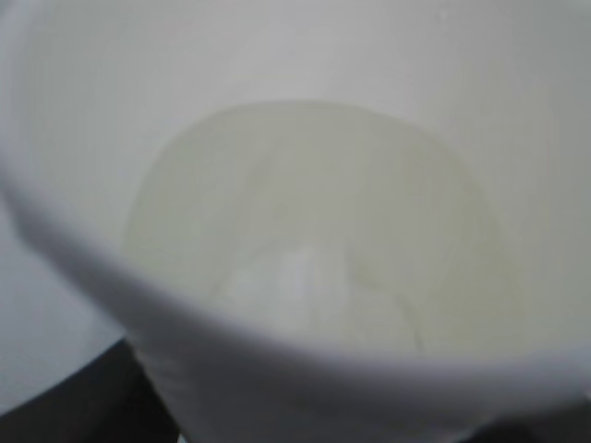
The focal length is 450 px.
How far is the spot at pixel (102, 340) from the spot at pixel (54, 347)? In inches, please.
0.6 inches

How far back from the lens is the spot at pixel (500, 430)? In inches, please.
2.7 inches

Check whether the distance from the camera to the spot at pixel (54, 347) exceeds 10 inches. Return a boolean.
false

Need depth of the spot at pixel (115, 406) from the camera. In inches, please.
2.7 inches

